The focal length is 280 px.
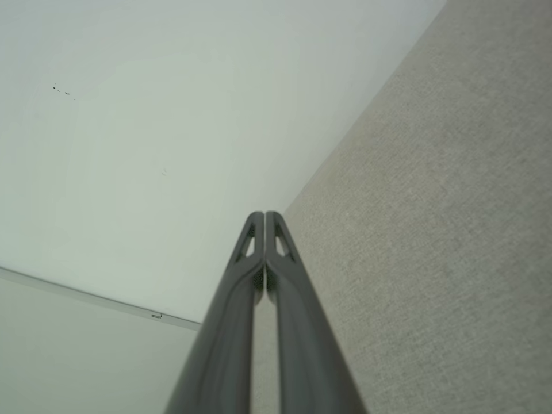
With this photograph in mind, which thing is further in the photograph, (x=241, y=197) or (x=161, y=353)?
(x=161, y=353)

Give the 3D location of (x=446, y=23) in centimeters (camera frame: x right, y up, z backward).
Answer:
(19.2, 20.7, -31.4)

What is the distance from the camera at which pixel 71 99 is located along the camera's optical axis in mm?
582

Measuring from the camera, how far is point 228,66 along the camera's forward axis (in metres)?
0.545

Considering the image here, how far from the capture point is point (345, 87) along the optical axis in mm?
567

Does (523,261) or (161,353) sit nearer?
(523,261)

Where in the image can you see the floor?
(10,345)

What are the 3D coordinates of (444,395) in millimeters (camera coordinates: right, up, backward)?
(99, -111, -165)

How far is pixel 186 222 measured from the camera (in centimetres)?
79.0

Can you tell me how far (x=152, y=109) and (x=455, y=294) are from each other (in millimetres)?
629

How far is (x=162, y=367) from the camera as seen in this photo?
3.315 feet

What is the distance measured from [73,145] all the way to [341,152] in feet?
2.105

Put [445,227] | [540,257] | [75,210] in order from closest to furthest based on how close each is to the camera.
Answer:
[540,257], [445,227], [75,210]

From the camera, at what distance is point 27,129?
0.612 m

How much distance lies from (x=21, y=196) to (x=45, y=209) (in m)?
0.090

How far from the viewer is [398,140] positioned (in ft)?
0.967

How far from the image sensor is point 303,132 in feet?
2.049

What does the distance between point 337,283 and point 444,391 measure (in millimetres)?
130
